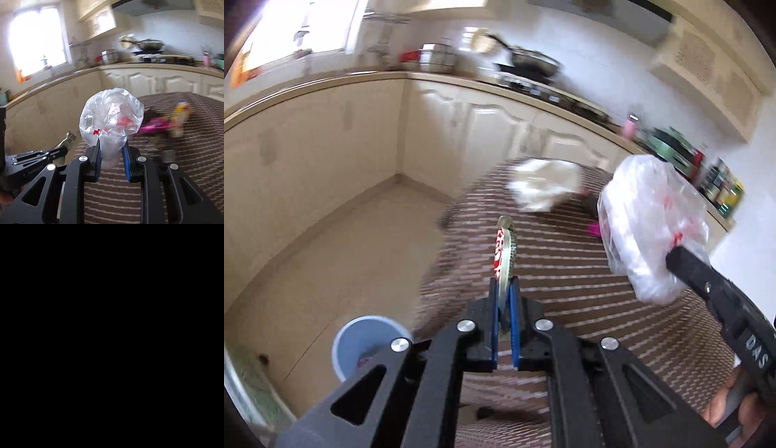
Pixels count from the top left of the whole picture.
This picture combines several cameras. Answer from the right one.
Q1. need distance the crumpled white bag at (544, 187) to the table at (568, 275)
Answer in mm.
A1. ~98 mm

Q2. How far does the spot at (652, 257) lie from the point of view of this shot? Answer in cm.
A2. ~10.5 cm

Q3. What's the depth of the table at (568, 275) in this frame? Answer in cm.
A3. ~18.8 cm

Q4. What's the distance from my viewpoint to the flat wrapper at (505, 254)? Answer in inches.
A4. ~4.4 in

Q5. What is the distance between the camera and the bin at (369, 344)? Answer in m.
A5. ~0.521 m

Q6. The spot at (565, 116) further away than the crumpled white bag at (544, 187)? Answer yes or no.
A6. yes

